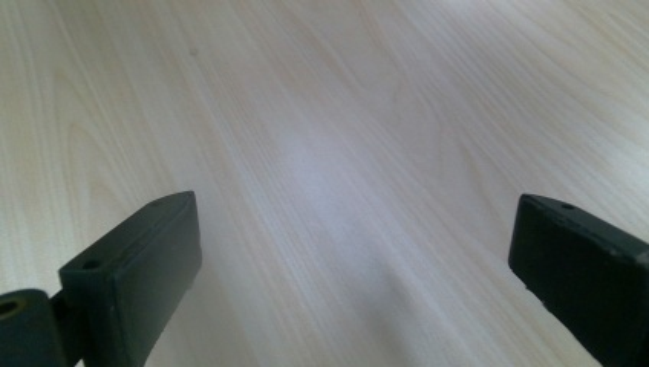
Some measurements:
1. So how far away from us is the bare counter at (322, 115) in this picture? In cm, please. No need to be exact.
The bare counter at (322, 115) sits about 20 cm away.
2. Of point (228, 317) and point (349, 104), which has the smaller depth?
That's point (228, 317).
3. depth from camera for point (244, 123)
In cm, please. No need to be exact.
Looks like 19 cm.
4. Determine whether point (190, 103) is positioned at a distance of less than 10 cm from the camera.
nope
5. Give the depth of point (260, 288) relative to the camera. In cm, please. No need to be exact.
Roughly 16 cm.
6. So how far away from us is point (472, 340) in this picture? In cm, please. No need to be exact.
About 15 cm.
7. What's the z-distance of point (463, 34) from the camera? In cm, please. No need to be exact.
22 cm or so.
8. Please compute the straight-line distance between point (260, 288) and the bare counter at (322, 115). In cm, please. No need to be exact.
About 10 cm.
